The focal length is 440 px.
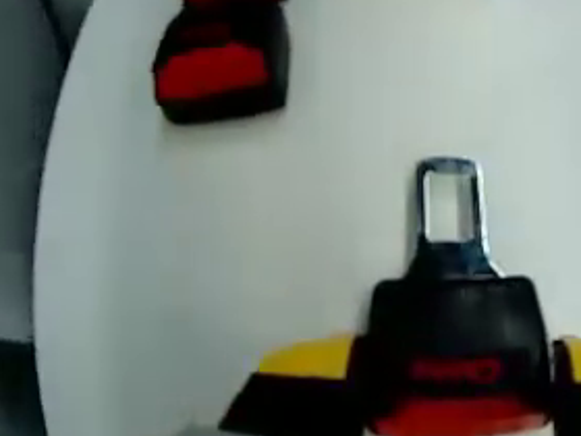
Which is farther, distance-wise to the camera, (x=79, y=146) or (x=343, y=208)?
(x=79, y=146)

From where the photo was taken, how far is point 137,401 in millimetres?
156

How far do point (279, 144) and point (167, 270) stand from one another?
0.066 metres

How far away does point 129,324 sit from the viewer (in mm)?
164

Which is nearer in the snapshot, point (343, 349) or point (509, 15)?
point (343, 349)

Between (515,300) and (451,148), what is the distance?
63mm

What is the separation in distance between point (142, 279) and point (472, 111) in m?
0.144

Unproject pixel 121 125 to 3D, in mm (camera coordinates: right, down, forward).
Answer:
(-81, -38, 190)

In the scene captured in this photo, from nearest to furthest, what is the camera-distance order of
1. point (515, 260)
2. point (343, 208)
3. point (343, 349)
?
1. point (343, 349)
2. point (515, 260)
3. point (343, 208)

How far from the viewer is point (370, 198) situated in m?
0.152

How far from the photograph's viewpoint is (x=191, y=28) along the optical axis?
0.154 m

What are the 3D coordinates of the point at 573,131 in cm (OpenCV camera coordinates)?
(10.5, -3.1, 13.7)

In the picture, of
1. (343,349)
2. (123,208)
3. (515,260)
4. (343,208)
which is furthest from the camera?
(123,208)

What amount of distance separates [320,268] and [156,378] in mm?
79

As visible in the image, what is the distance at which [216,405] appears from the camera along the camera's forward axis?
148 mm

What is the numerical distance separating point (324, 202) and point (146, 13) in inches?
5.72

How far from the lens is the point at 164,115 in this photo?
170 millimetres

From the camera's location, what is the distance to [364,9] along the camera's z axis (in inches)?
6.85

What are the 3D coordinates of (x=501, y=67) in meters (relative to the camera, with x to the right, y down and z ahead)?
(0.081, -0.059, 0.151)

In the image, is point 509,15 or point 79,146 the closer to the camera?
point 509,15

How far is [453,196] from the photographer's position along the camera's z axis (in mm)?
144

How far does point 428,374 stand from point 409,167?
76 millimetres

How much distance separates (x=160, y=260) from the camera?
0.548 ft
